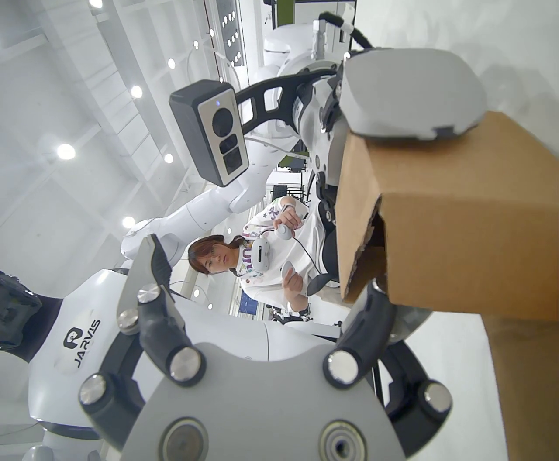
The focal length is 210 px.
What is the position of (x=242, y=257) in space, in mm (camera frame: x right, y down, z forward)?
(-166, 199, 1006)

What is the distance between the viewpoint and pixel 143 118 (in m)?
4.340

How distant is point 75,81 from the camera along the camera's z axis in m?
3.152

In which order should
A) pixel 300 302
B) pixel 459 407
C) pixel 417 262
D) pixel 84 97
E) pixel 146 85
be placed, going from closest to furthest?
pixel 417 262, pixel 459 407, pixel 300 302, pixel 84 97, pixel 146 85

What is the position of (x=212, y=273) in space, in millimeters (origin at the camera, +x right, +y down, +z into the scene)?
(-308, 270, 983)

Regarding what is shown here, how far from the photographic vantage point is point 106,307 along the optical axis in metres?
0.339

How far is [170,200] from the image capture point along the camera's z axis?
503.8 centimetres

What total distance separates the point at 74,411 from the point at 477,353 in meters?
0.500

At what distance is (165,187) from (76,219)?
1897 mm

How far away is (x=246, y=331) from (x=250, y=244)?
0.589 metres

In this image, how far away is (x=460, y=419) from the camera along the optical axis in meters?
0.121

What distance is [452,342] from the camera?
0.139m

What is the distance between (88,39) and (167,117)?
180.2 centimetres

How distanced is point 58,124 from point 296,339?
4745mm

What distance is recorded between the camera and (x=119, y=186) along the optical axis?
4.110 metres

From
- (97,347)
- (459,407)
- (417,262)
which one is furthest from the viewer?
(97,347)

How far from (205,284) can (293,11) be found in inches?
216.01

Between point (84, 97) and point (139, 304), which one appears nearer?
point (139, 304)

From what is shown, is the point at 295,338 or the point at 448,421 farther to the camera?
the point at 295,338

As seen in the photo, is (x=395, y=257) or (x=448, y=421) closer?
(x=395, y=257)

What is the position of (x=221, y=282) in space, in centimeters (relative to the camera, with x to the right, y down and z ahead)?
(-140.9, 167.3, 523.7)

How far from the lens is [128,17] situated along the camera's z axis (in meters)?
3.488

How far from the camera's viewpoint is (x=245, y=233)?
3.424 ft
